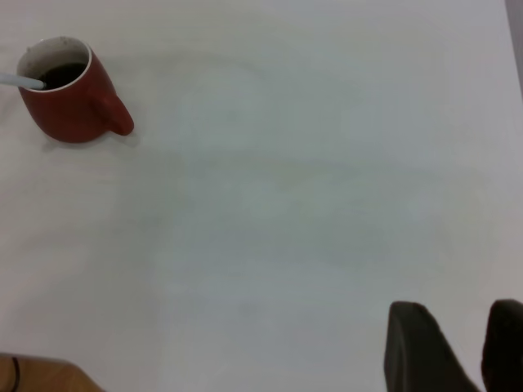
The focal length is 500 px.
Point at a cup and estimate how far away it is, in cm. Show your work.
Pixel: (69, 109)
Edges: (38, 126), (104, 68)
Apparent span = sqrt((104 - 38)^2 + (126 - 68)^2) = 88 px
True span ≈ 10.0 cm
Distance = focal length * true span / apparent span = 500 * 10.0 / 88 = 56.8 cm
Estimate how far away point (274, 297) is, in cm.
48.6
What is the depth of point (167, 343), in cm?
46.7
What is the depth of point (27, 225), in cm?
52.8
